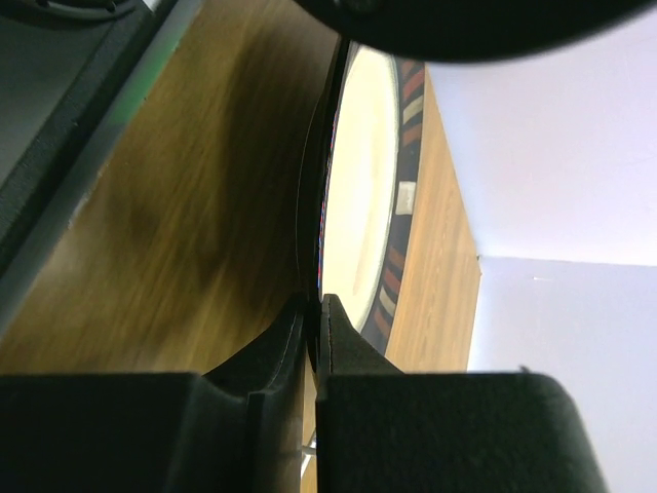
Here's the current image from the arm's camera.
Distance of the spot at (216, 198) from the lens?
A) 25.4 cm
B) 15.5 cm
B
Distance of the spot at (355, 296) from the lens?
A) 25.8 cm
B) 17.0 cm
A
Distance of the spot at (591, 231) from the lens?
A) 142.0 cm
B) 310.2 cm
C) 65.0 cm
C
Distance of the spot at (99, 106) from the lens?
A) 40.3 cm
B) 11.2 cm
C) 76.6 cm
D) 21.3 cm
B
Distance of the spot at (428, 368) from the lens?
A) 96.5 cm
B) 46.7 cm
B
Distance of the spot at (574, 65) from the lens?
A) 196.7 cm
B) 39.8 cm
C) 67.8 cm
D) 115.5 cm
B
